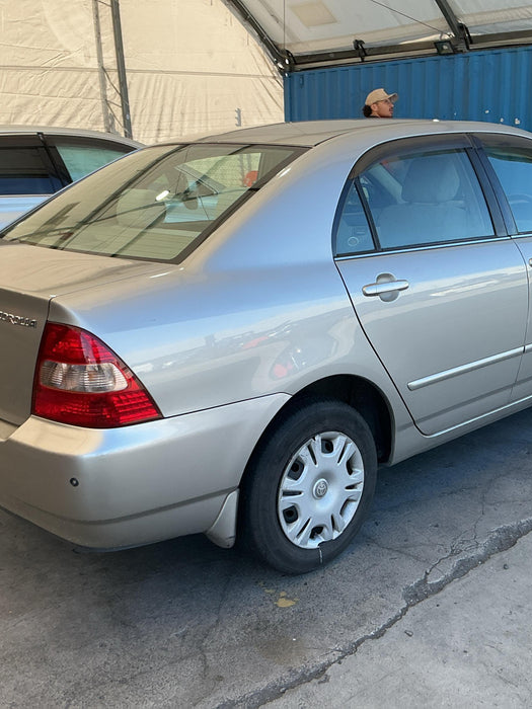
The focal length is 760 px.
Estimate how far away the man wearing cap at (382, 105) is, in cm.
594.9
